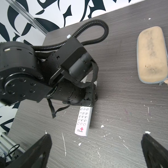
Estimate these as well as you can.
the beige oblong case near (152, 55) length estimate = 180 millimeters
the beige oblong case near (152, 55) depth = 273 millimeters
